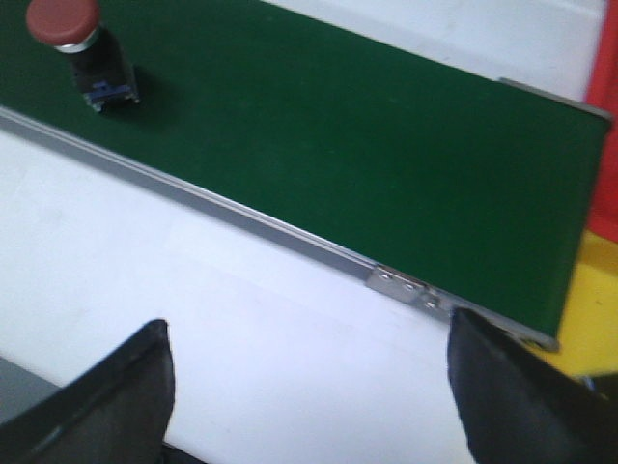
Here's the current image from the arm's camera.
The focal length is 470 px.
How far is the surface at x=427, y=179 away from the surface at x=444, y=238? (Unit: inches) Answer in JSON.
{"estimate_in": 1.6}

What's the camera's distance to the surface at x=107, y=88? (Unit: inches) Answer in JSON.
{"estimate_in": 11.7}

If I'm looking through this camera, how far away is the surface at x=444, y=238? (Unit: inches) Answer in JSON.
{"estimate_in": 11.4}

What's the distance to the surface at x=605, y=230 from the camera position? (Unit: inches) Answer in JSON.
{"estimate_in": 12.9}

